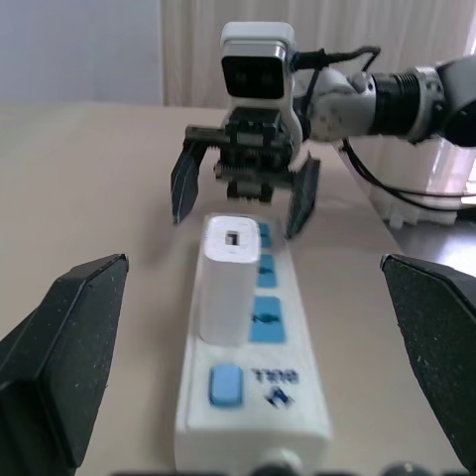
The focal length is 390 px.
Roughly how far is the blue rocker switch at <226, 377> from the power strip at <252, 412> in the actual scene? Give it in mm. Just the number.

17

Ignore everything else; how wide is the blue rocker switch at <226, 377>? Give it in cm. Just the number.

1.3

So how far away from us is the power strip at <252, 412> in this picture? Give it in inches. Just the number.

6.0

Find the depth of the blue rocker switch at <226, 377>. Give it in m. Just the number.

0.162

